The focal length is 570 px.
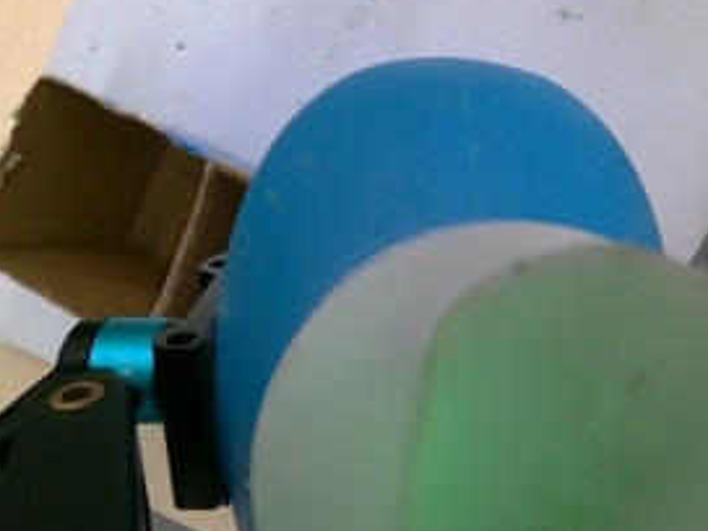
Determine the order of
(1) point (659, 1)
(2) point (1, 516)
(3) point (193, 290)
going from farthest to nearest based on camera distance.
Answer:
(1) point (659, 1) → (3) point (193, 290) → (2) point (1, 516)

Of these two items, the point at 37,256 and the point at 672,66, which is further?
the point at 672,66

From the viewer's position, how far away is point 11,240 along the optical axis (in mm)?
309

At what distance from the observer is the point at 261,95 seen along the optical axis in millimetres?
428

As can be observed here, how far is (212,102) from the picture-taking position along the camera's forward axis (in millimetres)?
432

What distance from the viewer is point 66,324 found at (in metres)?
0.462

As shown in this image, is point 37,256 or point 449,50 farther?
point 449,50

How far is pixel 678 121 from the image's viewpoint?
1.319 ft

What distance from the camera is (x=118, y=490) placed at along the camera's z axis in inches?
2.44

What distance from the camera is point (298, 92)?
425 millimetres

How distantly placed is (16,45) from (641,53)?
48.2 centimetres

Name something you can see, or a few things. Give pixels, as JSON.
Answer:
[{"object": "white cap", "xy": [540, 420]}]

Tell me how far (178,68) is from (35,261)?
193 mm

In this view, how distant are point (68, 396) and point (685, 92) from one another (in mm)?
447

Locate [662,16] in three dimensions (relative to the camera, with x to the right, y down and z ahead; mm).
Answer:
(218, -176, 396)

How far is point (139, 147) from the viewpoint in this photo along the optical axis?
0.395 m

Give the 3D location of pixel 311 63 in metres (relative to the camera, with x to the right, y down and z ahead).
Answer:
(-0.032, -0.150, 0.422)

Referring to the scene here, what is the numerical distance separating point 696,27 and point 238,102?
13.15 inches
